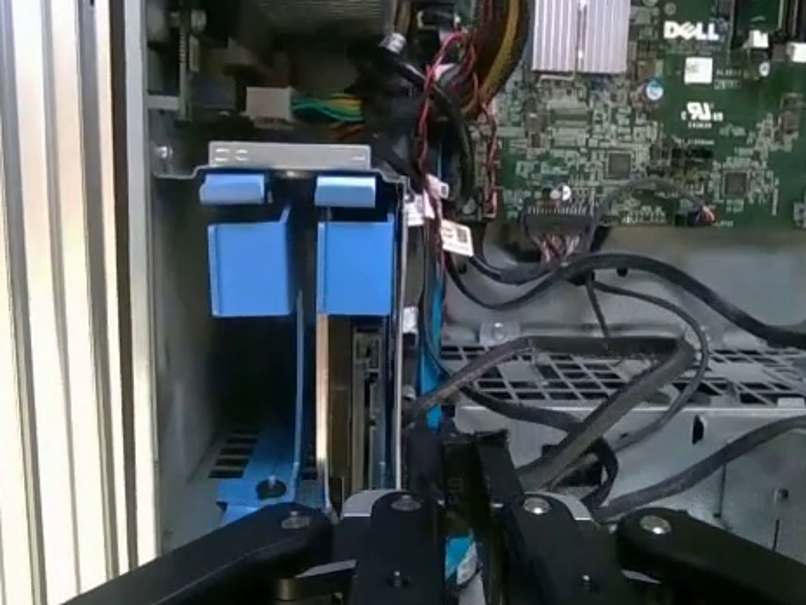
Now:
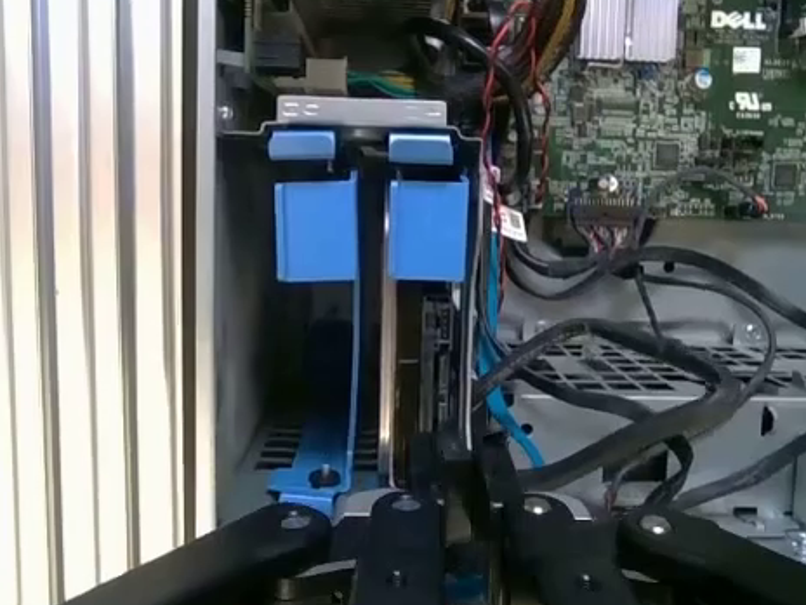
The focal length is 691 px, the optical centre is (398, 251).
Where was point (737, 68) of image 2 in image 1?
[689, 79]
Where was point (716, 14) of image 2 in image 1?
[669, 25]
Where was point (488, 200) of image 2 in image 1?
[428, 224]
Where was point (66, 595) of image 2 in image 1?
[46, 583]
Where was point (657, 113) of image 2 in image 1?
[610, 123]
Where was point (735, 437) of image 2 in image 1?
[666, 446]
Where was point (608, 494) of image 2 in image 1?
hidden
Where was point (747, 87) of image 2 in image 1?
[699, 97]
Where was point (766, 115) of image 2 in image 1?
[718, 125]
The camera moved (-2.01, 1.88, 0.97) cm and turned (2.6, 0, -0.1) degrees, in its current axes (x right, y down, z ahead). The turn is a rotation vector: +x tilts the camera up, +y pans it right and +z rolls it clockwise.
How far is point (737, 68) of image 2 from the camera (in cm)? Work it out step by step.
Same point in image 1: (689, 79)
Lens distortion: small
With the camera's turn undone = (689, 79) rotated by (-2.6, 0, 0.1) degrees = (686, 112)
Disparity in x = 686 - 737 = -51 px
Pixels from centre = 686 - 398 = 288 px
Depth = (focal length · move right - pixels from centre · move ahead) / disparity = (691 · (-2.01) - 288 · 0.97) / (-51) = (-1388.91 - 279.36) / (-51) = -1668.27 / (-51) = 32.7 cm
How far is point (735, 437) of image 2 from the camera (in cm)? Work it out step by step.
Same point in image 1: (666, 446)
Lens distortion: small
With the camera's turn undone = (666, 446) rotated by (-2.6, 0, 0.1) degrees = (669, 481)
Disparity in x = 669 - 735 = -66 px
Pixels from centre = 669 - 398 = 271 px
Depth = (focal length · move right - pixels from centre · move ahead) / disparity = (691 · (-2.01) - 271 · 0.97) / (-66) = (-1388.91 - 262.87) / (-66) = -1651.78 / (-66) = 25.0 cm
